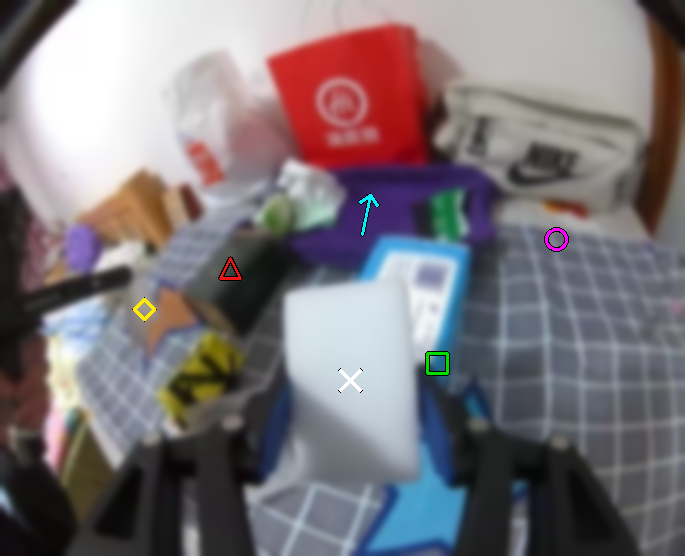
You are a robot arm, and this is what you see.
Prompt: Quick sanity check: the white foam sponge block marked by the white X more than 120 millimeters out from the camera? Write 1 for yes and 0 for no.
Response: 0

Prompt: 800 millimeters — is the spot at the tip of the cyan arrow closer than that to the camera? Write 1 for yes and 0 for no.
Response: 1

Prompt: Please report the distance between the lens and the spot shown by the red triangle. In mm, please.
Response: Approximately 300 millimeters.

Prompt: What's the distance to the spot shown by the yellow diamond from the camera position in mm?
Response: Approximately 194 millimeters.

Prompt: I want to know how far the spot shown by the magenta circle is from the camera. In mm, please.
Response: Approximately 287 millimeters.

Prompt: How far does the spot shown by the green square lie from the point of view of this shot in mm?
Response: Approximately 174 millimeters.

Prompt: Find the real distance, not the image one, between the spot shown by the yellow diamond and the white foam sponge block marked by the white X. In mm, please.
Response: Approximately 196 millimeters.

